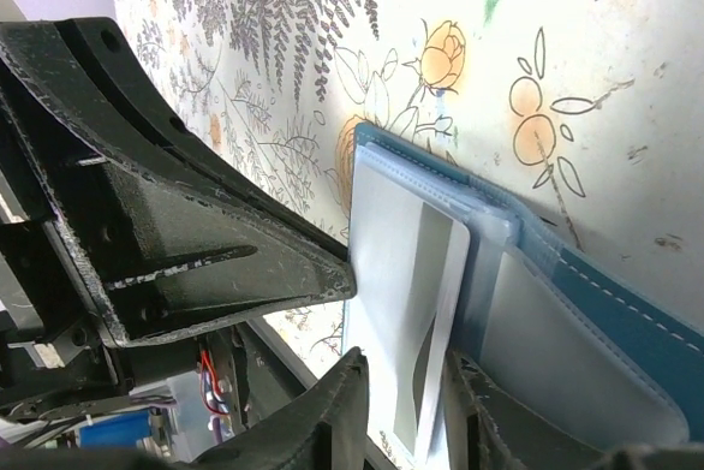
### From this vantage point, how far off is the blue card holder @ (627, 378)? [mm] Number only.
100

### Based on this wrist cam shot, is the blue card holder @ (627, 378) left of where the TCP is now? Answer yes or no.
no

